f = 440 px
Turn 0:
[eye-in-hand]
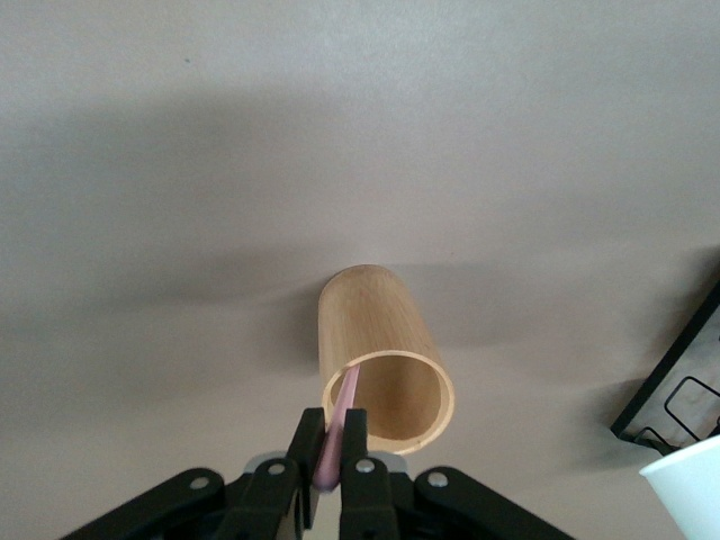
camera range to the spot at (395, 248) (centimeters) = 35
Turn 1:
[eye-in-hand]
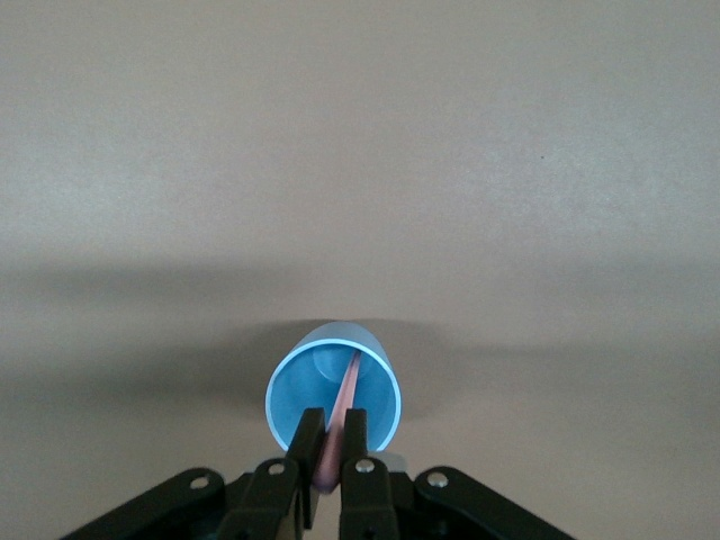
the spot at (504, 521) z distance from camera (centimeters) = 9
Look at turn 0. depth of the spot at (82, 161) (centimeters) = 30
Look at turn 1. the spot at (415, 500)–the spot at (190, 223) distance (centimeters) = 29
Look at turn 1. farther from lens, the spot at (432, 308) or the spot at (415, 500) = spot at (432, 308)
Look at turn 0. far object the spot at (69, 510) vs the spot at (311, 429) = spot at (69, 510)
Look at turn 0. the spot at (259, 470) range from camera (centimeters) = 12
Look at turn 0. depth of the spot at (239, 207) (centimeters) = 32
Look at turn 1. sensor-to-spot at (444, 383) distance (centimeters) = 35
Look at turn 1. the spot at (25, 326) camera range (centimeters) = 35
